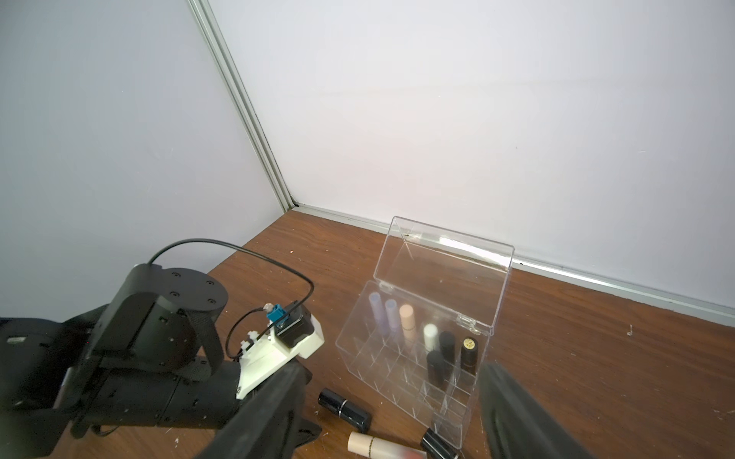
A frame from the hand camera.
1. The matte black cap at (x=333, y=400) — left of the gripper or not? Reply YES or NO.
YES
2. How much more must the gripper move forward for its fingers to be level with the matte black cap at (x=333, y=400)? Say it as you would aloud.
Fifteen centimetres
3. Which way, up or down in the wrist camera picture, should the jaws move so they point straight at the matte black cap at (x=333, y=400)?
Down
